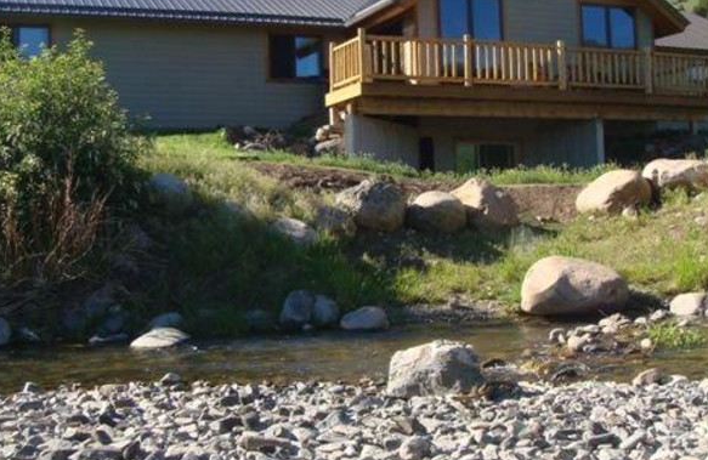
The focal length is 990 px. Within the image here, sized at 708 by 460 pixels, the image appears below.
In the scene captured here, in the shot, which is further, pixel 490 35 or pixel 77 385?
pixel 490 35

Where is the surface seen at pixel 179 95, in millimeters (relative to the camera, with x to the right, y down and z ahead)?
(-4022, -3101, 22652)

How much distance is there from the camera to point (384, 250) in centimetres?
1422

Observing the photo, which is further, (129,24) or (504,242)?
(129,24)

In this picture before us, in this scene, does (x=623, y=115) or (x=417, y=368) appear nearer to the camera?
(x=417, y=368)

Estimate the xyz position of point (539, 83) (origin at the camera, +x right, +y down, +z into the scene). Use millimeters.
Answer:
(3903, -3086, 20609)

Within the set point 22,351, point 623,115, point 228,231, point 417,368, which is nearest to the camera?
point 417,368

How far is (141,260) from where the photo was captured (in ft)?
42.9

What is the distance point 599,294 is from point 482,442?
672 cm

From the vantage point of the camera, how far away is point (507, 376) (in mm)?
8393

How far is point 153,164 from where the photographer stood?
1483cm

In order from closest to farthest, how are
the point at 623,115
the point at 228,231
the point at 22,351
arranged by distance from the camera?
the point at 22,351 → the point at 228,231 → the point at 623,115

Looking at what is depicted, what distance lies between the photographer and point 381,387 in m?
8.00

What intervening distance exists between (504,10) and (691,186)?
7846 millimetres

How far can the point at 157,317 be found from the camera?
12.1 meters

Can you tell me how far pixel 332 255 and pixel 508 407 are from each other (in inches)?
276

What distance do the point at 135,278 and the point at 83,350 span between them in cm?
213

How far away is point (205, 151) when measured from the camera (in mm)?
17114

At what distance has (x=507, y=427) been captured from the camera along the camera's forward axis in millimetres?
6018

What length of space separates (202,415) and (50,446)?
120cm

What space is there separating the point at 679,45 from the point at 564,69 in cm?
783

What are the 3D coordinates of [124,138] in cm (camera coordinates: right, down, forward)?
(-316, -125, 1358)

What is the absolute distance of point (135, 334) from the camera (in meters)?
11.8
